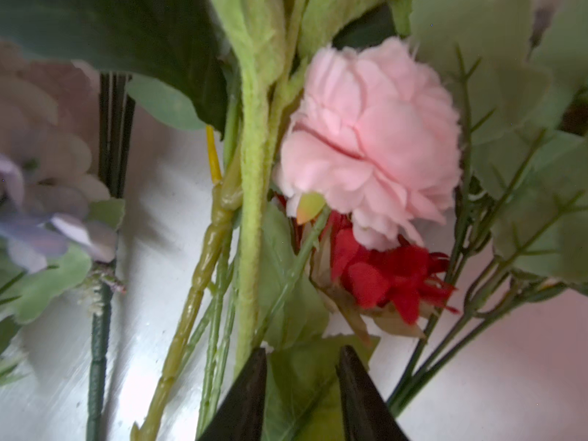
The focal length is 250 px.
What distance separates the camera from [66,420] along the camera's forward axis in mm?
139

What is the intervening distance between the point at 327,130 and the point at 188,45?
4.8cm

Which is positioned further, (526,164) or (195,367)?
(195,367)

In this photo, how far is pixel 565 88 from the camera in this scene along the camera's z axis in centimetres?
6.9

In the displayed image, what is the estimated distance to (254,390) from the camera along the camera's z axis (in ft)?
0.233

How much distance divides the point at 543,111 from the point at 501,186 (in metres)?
0.029

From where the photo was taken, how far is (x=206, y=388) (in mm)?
131

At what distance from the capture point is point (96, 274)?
0.116 meters

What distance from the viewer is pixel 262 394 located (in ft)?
0.255

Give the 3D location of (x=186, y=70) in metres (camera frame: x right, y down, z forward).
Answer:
(-0.032, -0.043, 0.076)

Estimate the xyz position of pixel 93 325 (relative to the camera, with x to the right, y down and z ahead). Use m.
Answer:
(-0.101, 0.050, 0.129)

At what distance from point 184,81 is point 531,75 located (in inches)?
4.06

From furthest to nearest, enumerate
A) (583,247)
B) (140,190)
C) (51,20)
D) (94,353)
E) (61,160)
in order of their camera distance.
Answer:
(140,190)
(94,353)
(61,160)
(583,247)
(51,20)

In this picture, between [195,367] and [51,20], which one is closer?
[51,20]

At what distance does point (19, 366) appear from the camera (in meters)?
0.140

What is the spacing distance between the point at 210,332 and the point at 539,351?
0.680 feet

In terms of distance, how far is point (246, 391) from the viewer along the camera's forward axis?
0.070 meters

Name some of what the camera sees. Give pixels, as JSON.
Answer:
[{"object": "green leaf", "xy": [300, 385]}]
